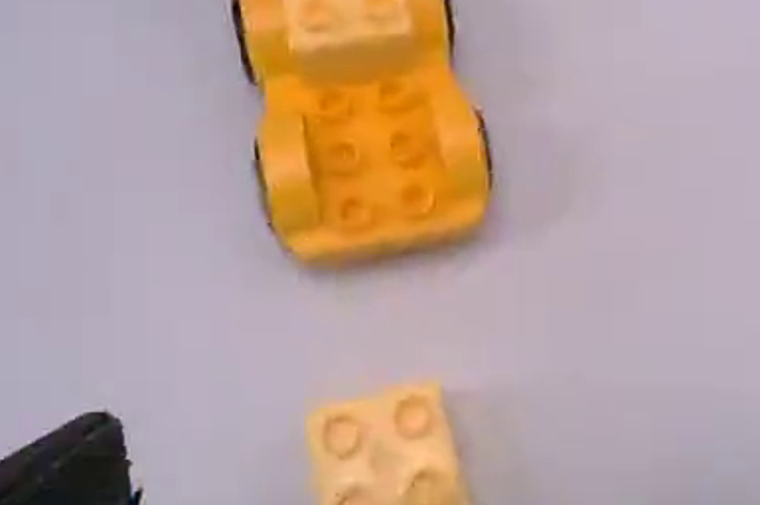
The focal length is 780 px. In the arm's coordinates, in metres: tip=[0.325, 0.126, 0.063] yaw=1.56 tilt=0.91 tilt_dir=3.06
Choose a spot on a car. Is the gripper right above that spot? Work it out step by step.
Car: at (374, 162)
Where the gripper would land: (470, 496)
Gap right in the picture ≈ -0.026 m
Gap up in the picture ≈ 0.079 m
Picture right, in the arm's axes = (cos(yaw), sin(yaw)) = (cos(1.56), sin(1.56)) = (0.011, 1.000)
Picture up, in the arm's axes = (-sin(yaw), cos(yaw)) = (-1.000, 0.011)
Move = gap right * picture right + gap up * picture up = -0.026 * (0.011, 1.000) + 0.079 * (-1.000, 0.011) = (-0.079, -0.025) m
Target = tip + move = (0.325, 0.126) + (-0.079, -0.025) = (0.246, 0.101) m
Distance to move = sqrt((-0.079)^2 + (-0.025)^2) = 0.083 m
Lined up (within 0.02 m)? 0.083 >= 0.02, so no
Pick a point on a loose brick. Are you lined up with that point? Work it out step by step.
Loose brick: at (389, 502)
Where the gripper would land: (470, 496)
Gap right in the picture ≈ -0.018 m
Gap up in the picture ≈ -0.001 m
Picture right, in the arm's axes = (cos(yaw), sin(yaw)) = (cos(1.56), sin(1.56)) = (0.011, 1.000)
Picture up, in the arm's axes = (-sin(yaw), cos(yaw)) = (-1.000, 0.011)
Move = gap right * picture right + gap up * picture up = -0.018 * (0.011, 1.000) + (-0.001) * (-1.000, 0.011) = (0.001, -0.018) m
Target = tip + move = (0.325, 0.126) + (0.001, -0.018) = (0.326, 0.108) m
Distance to move = sqrt(0.001^2 + (-0.018)^2) = 0.018 m
Lined up (within 0.02 m)? 0.018 < 0.02, so yes
